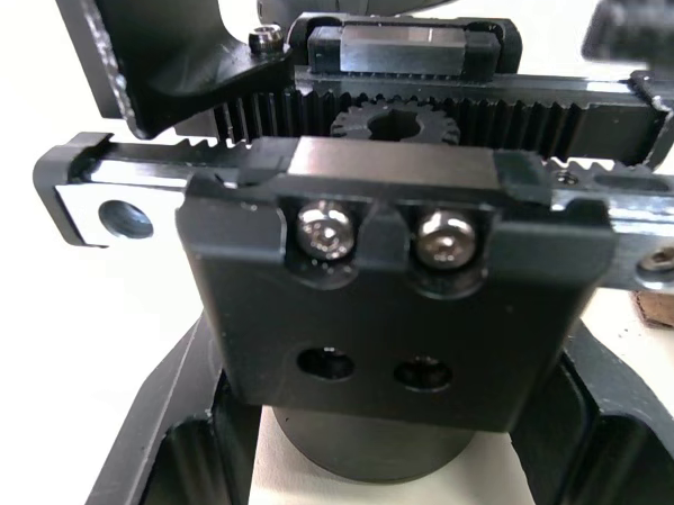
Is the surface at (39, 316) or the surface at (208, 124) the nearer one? surface at (208, 124)
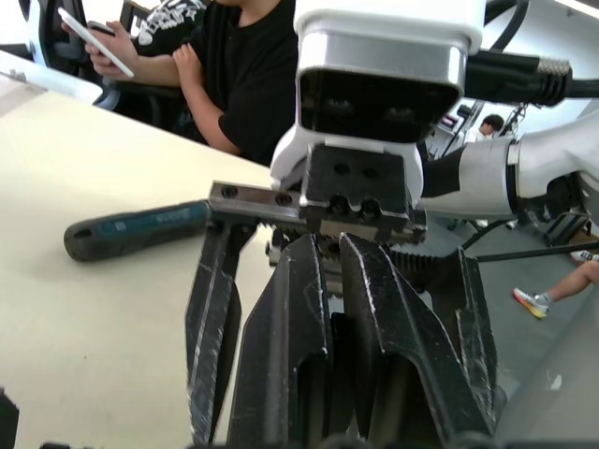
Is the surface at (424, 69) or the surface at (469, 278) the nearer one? surface at (424, 69)
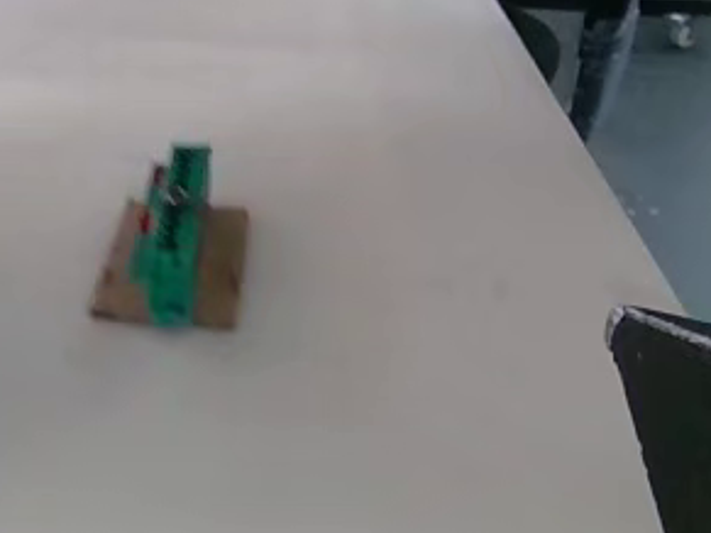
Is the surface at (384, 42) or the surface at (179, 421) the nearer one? surface at (179, 421)
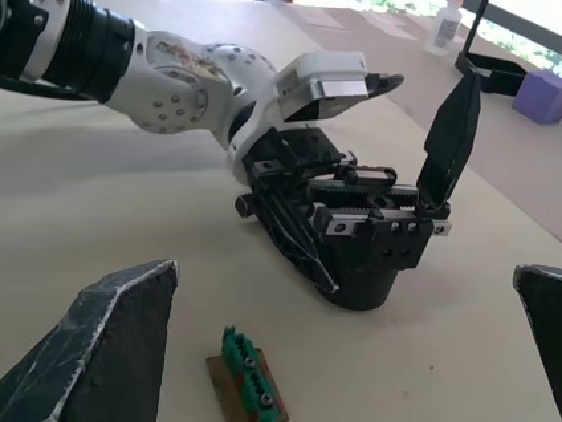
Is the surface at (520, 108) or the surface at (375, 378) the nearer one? surface at (375, 378)
